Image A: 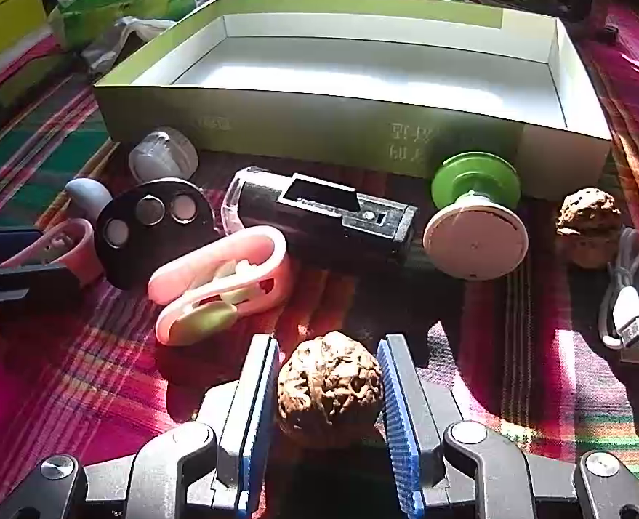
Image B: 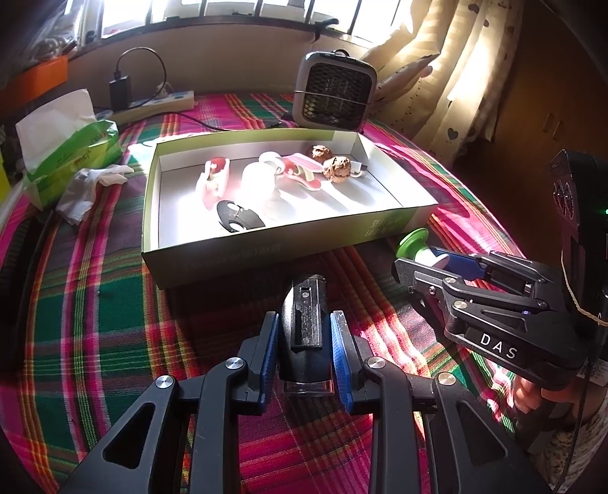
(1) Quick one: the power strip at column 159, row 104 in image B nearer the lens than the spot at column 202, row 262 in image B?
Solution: no
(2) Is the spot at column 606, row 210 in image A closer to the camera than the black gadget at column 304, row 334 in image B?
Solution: no
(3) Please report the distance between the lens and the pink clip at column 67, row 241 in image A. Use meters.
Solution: 0.157 meters
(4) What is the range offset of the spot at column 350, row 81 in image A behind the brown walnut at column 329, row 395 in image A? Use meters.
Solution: 0.141 meters
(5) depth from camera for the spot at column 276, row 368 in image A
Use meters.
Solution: 0.114 meters
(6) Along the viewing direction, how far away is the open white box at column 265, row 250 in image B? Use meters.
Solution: 0.138 meters
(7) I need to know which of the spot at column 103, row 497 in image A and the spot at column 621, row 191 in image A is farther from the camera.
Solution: the spot at column 621, row 191 in image A
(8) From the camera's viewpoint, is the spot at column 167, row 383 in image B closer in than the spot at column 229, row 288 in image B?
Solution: yes
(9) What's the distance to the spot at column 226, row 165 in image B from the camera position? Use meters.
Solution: 0.189 meters
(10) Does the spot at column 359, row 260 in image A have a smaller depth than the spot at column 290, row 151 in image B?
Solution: yes
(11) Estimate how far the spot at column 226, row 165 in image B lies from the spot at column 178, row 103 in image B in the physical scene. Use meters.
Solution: 0.282 meters
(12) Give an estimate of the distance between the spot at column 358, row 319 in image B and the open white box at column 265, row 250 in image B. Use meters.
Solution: 0.073 meters
